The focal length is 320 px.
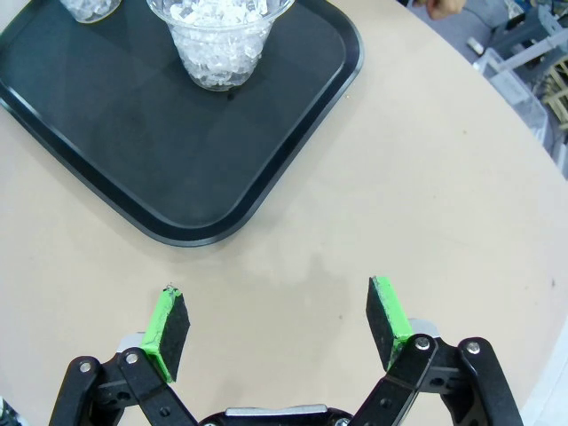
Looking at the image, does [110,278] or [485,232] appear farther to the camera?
[485,232]

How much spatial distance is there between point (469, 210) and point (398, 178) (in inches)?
3.29

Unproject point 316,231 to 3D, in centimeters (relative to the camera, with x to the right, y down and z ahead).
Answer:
(2.2, 0.9, 25.5)

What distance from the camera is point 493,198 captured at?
0.29 meters

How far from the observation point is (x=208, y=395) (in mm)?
221

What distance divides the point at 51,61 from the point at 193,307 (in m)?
0.29

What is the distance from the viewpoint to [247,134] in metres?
0.25

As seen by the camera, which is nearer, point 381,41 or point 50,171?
point 50,171

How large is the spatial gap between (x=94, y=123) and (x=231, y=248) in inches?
6.47

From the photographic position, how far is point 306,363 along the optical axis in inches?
9.34

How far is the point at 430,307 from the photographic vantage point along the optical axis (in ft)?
0.85

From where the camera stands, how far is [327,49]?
27.3 centimetres

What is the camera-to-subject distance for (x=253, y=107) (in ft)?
0.84

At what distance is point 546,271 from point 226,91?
395 millimetres

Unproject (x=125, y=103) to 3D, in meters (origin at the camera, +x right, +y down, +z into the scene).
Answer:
(-0.142, -0.101, 0.244)

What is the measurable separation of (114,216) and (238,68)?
15.0 centimetres

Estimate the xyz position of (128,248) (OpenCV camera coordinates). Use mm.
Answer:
(-125, 23, 231)

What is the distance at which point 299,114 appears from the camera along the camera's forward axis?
26.0 centimetres

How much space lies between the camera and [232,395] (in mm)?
224

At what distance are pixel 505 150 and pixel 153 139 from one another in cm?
35.6

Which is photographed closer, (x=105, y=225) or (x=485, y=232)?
(x=105, y=225)
